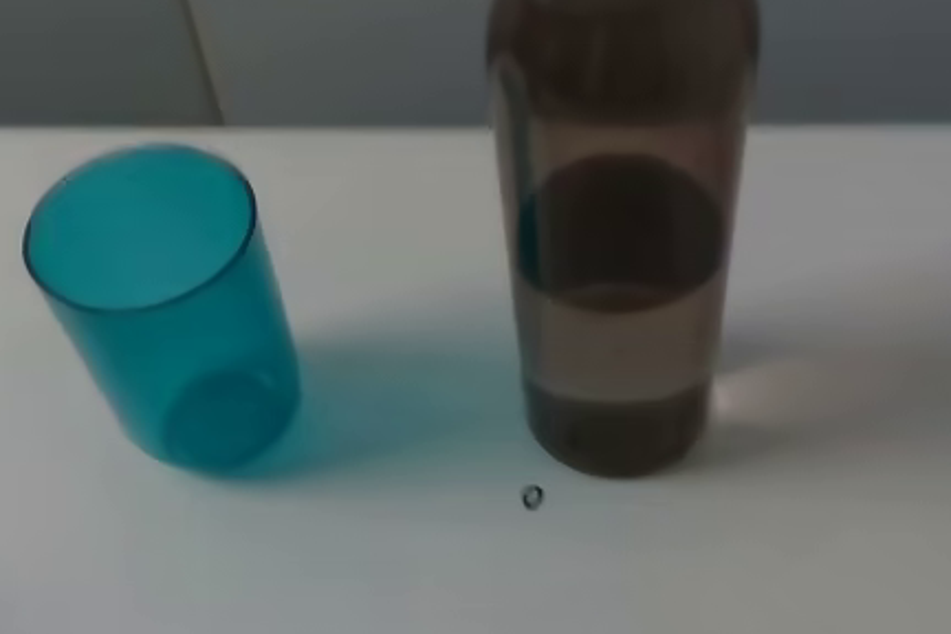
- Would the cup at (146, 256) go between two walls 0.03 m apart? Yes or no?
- No
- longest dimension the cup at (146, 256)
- 0.108 m
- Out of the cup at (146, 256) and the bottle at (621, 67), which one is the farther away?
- The cup
